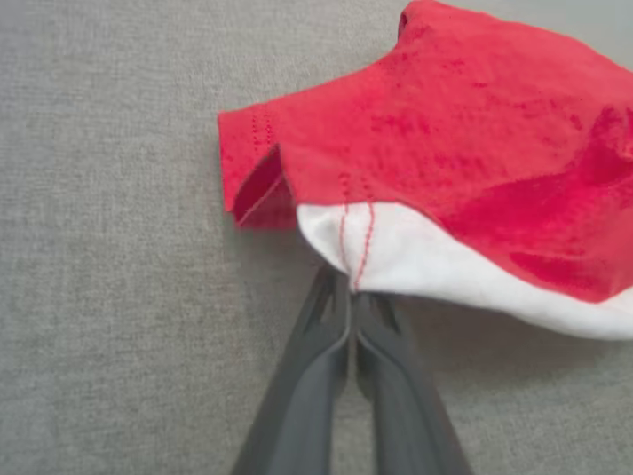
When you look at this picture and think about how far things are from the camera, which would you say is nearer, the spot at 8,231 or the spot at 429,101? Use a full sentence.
Out of the spot at 8,231 and the spot at 429,101, closest to the camera is the spot at 8,231.
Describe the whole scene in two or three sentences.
A red piece of fabric with stitched edges and a white section along its lower edge lies on a grey, textured surface. A dark two-fingered gripper reaches in from the bottom of the photo, with its tips at the white edge of the fabric.
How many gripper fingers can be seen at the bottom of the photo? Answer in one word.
Two
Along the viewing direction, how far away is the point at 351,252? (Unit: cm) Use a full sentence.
The distance from the camera to the point at 351,252 is 9.9 cm.
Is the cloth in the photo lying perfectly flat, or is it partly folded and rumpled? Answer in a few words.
Partly folded and rumpled
